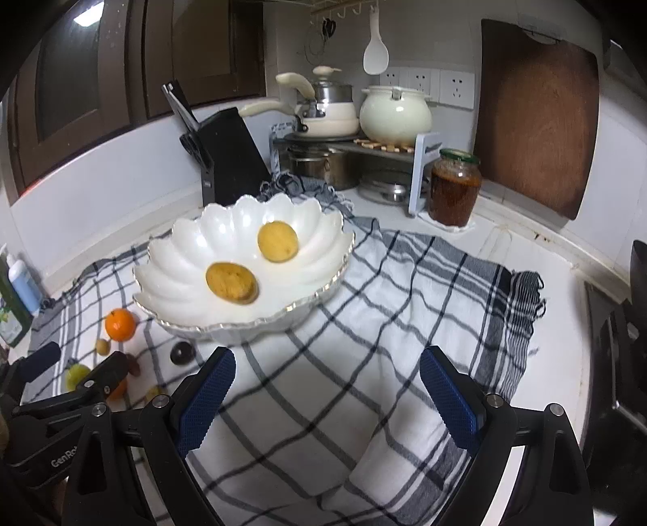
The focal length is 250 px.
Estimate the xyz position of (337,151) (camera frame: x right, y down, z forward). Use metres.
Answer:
(0.024, -0.293, 0.524)

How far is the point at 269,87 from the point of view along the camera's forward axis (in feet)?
1.88

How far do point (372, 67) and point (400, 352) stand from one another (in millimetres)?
567

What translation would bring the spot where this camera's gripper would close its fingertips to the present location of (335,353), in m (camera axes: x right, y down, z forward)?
(0.007, 0.040, 0.119)

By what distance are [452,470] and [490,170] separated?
54.2 cm

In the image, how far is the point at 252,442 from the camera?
17.3 cm

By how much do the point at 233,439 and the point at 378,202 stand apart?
0.52 meters

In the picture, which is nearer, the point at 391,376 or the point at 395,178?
the point at 391,376

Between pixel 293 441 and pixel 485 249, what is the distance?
0.44 meters

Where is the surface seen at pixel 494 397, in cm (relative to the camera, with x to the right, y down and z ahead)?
(5.9, 4.2, 6.6)

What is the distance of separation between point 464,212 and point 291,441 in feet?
1.54

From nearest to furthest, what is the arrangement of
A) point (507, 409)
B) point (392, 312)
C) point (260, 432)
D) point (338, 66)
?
point (507, 409)
point (260, 432)
point (392, 312)
point (338, 66)

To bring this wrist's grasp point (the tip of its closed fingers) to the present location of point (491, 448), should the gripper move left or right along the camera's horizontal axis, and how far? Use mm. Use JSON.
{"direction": "right", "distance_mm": 43}

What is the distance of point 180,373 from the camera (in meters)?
0.22

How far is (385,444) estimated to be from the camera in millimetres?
168

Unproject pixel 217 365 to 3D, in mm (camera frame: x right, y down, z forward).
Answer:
(-44, 35, 90)

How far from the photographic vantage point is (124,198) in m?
0.42

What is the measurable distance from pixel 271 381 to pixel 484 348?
0.24 metres

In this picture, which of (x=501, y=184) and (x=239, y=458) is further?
(x=501, y=184)

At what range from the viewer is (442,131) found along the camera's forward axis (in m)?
0.48

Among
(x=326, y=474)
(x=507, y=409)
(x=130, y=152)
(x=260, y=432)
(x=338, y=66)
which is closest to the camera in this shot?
(x=507, y=409)

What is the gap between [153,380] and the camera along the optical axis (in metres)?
0.21

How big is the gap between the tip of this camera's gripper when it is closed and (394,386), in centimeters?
11.8

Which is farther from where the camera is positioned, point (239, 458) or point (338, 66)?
point (338, 66)

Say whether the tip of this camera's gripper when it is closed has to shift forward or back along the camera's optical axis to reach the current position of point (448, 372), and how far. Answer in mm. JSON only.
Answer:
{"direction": "back", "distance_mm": 47}

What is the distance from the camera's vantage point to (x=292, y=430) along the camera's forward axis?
18.5 cm

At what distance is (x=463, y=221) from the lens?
0.44m
